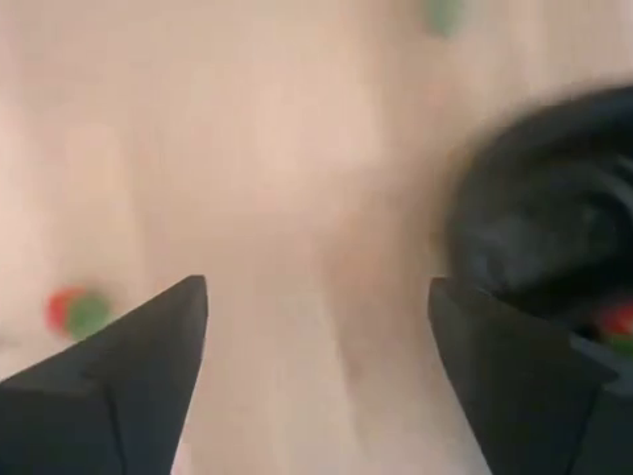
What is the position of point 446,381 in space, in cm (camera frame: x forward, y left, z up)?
(23.5, -6.8, -7.7)

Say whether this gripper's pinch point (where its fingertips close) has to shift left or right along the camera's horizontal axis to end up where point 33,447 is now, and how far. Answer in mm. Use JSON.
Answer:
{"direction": "left", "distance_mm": 31}

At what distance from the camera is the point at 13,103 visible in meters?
0.209

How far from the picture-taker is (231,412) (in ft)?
0.735

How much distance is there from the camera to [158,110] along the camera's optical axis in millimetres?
217

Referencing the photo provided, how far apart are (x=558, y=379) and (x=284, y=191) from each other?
173 millimetres

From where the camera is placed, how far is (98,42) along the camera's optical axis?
213 mm

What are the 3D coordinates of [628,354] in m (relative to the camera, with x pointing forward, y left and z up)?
(0.210, -0.143, -0.054)

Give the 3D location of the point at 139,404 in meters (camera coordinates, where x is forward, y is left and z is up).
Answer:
(0.070, 0.030, -0.028)

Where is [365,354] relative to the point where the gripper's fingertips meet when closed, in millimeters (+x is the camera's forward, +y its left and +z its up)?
(121, -26, -43)

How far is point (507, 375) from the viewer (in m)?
0.077

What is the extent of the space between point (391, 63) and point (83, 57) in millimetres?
161

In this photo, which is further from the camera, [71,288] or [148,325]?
[71,288]

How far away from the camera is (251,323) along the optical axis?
224 millimetres

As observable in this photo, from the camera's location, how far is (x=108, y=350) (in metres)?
0.066

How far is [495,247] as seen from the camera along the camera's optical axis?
23.6 centimetres

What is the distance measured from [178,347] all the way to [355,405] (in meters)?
0.165

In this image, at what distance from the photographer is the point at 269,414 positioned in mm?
226

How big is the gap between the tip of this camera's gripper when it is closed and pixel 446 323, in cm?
3.1

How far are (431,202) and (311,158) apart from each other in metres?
0.067

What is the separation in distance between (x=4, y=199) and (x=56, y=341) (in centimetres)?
7.9

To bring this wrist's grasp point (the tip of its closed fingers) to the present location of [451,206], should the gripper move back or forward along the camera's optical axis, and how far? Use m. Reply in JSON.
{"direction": "forward", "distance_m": 0.080}

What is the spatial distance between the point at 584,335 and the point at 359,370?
0.105m

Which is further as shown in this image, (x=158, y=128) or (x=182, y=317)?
(x=158, y=128)

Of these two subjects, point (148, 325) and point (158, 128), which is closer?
point (148, 325)
